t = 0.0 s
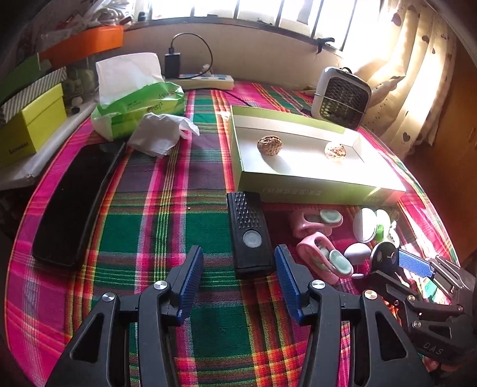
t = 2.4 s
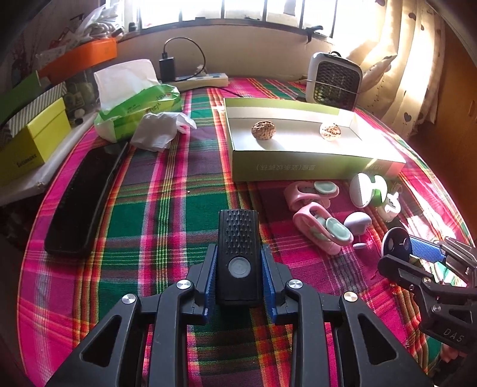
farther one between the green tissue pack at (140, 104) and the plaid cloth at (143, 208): The green tissue pack
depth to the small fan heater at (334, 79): 265mm
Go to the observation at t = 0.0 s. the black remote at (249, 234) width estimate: 25mm
